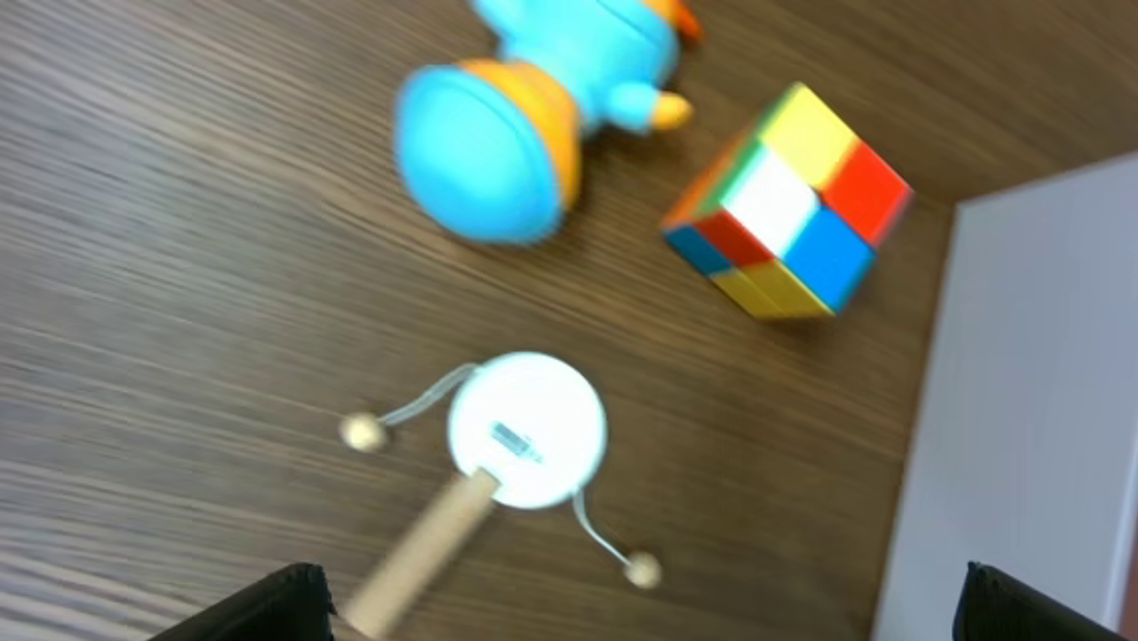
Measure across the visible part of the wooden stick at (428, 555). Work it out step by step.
Physical size ≈ 1.5 cm
Opposite edges: (405, 536), (442, 567)
Size in the image = √((442 - 405)² + (567 - 536)²) = 48 px
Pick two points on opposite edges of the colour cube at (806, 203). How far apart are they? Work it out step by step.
Physical size ≈ 6.6 cm
Opposite edges: (724, 292), (862, 144)
Size in the image = √((862 - 724)² + (292 - 144)²) = 202 px
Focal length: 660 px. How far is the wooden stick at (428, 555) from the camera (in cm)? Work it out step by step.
Depth = focal length · physical size / size in the image = 660 · 1.5 / 48 = 20.6 cm
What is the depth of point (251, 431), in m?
0.20
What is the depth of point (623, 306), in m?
0.23
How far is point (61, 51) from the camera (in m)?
0.18
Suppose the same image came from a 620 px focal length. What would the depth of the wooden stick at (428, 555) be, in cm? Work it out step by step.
Depth = focal length · physical size / size in the image = 620 · 1.5 / 48 = 19.4 cm
